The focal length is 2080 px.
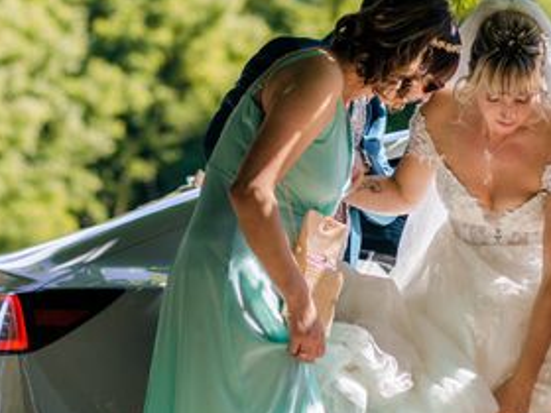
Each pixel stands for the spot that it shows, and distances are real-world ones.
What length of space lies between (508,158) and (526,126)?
4.4 inches

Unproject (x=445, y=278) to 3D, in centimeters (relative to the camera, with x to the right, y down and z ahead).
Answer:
(54, 23, 661)

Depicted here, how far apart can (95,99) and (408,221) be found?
41.2 m

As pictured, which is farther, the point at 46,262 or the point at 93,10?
the point at 93,10

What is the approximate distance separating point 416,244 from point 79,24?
4071cm

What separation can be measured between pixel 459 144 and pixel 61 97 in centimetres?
3920

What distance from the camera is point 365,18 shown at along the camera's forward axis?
568cm

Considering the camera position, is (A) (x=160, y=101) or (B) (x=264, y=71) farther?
(A) (x=160, y=101)

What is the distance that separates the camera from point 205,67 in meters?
50.5

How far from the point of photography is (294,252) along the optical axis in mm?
5710

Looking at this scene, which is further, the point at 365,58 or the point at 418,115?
the point at 418,115

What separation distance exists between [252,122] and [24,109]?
38.0 m

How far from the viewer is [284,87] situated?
18.2 ft

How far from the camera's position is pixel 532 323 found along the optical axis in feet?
21.0

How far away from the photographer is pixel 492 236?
6557 mm

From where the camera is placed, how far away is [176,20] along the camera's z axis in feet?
166

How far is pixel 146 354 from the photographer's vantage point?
6.39 meters

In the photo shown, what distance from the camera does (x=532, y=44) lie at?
650 cm

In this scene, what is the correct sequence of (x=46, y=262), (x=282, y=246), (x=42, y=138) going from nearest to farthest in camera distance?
(x=282, y=246), (x=46, y=262), (x=42, y=138)

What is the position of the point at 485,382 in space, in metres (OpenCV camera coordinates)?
(0.65, 0.55, 6.47)

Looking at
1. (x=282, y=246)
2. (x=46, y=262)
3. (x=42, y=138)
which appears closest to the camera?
(x=282, y=246)

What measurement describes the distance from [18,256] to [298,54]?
1618 millimetres

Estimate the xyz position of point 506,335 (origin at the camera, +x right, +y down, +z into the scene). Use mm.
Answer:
(725, 404, 6511)
